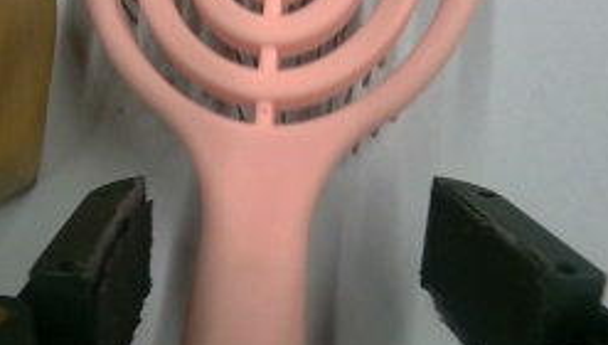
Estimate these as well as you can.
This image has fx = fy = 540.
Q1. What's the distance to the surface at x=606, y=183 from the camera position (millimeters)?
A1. ~128 mm

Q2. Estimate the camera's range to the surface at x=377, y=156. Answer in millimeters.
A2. ~126 mm

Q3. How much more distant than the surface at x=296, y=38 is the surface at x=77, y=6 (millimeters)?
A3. ~32 mm

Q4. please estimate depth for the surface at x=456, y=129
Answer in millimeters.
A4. ~128 mm

